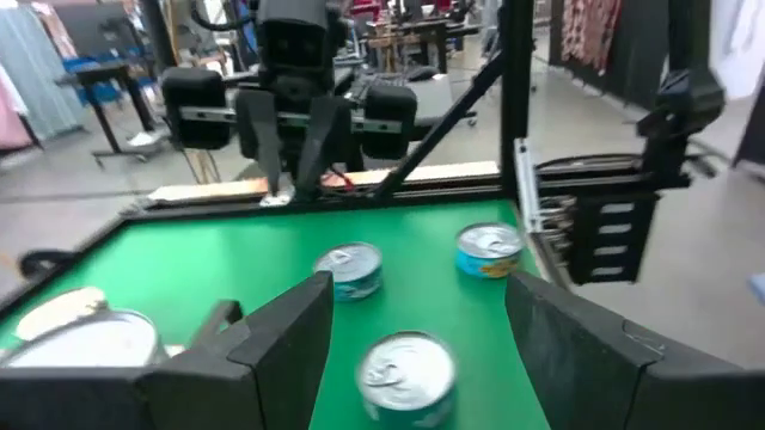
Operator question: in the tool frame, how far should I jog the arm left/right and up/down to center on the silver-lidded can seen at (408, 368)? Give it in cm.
right: 0.9, then down: 18.1
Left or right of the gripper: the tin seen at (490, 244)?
right
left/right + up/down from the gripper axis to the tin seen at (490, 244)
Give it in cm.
right: 11.9, then down: 14.0
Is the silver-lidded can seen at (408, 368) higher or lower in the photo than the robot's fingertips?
lower
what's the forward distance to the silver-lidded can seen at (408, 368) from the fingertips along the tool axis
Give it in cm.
17.4
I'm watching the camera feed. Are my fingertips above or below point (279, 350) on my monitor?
above
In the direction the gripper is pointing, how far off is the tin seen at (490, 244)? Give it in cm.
34.8
